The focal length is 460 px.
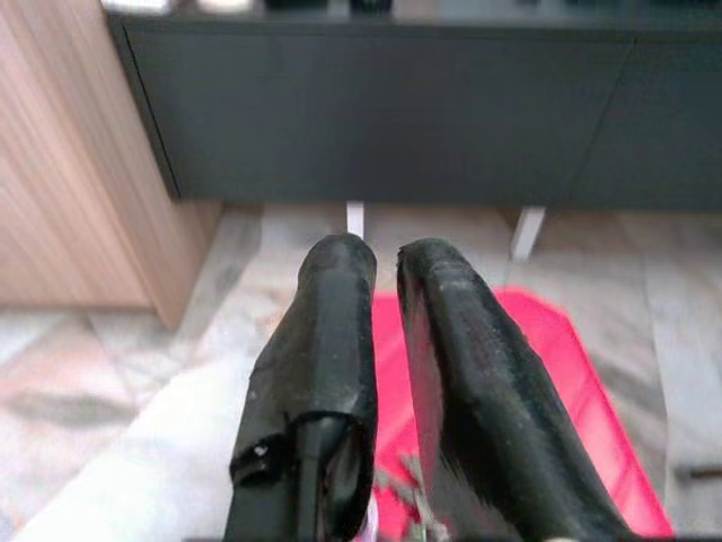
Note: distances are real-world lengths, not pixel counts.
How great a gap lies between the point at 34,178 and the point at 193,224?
1.184ft

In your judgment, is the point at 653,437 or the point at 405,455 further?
the point at 653,437

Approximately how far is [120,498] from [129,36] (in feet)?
2.347

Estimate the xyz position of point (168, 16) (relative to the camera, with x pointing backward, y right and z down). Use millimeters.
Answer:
(-659, -274, -366)

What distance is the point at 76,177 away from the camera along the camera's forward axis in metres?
0.662

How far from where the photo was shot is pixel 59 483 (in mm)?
742

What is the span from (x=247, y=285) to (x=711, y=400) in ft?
3.150

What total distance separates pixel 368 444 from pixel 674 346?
109.3 centimetres

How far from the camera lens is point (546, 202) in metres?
0.881

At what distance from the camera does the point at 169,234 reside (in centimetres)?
90.0

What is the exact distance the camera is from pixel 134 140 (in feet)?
2.501

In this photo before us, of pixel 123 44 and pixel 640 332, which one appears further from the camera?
pixel 640 332

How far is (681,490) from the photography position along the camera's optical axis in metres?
0.743

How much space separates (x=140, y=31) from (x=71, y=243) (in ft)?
1.174

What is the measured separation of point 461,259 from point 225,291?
3.275 feet

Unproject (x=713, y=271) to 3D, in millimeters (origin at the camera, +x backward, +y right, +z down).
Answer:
(-1075, 850, 8)

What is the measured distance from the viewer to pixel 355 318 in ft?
0.214

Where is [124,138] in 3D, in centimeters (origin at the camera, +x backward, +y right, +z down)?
(-73.6, -37.7, -21.0)

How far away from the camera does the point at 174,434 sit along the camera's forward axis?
800 millimetres

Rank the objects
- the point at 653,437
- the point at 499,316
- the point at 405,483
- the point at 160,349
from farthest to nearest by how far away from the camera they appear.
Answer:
1. the point at 160,349
2. the point at 653,437
3. the point at 405,483
4. the point at 499,316

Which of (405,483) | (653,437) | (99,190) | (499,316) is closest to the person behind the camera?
(499,316)

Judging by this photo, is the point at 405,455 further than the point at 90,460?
No

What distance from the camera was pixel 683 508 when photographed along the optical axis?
724 mm
